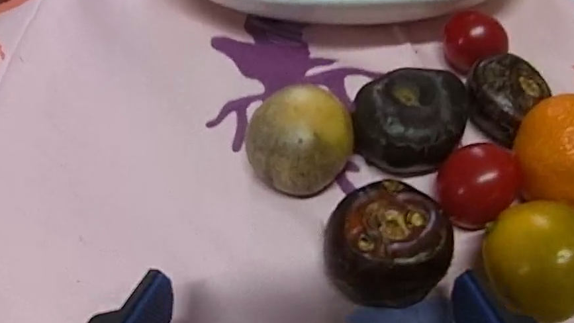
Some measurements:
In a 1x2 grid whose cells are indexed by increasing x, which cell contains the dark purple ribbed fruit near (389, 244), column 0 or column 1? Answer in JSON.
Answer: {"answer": "column 1"}
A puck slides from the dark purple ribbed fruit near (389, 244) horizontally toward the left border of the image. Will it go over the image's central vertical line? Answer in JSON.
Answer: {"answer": "yes"}
